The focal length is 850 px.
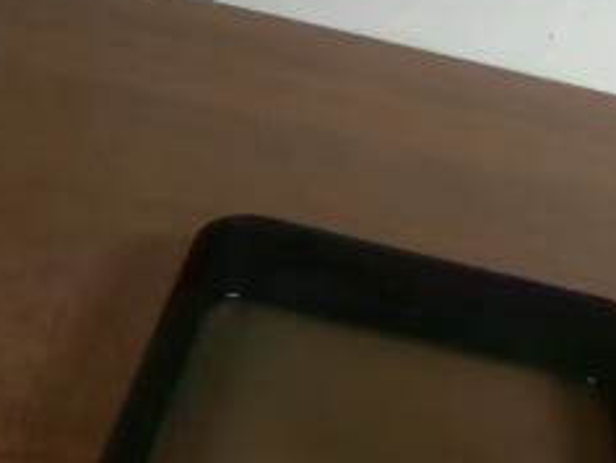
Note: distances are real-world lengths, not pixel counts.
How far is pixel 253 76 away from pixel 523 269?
211 millimetres

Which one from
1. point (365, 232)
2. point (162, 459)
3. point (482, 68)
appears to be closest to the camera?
point (162, 459)

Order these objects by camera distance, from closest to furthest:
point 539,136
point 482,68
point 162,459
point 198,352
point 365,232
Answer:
point 162,459, point 198,352, point 365,232, point 539,136, point 482,68

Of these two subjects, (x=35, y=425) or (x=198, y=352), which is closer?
(x=35, y=425)

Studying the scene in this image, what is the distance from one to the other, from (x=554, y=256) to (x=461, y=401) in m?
0.132

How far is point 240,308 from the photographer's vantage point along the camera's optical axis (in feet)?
1.160

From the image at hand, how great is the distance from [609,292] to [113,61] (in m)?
0.310

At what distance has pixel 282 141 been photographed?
18.58 inches

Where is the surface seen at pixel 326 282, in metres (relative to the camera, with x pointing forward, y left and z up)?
(0.353, -0.008, -0.020)

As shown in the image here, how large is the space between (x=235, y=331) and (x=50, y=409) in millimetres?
75

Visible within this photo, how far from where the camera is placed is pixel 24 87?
0.465 m

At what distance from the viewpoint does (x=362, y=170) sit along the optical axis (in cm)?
46.3

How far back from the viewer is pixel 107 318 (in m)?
0.341

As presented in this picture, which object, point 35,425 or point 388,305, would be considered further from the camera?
point 388,305

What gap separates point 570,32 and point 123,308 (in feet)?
1.319

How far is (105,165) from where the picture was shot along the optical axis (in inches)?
16.61

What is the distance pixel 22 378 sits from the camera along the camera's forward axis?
12.25 inches

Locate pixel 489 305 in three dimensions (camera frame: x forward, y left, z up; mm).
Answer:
(348, -75, -30)

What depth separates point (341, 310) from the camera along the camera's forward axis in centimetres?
35.7

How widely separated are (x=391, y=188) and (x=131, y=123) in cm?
14.3

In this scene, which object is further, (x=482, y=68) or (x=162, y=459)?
(x=482, y=68)

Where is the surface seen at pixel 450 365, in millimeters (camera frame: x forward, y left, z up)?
(349, -59, -54)

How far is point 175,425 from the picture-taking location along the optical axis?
0.992 ft
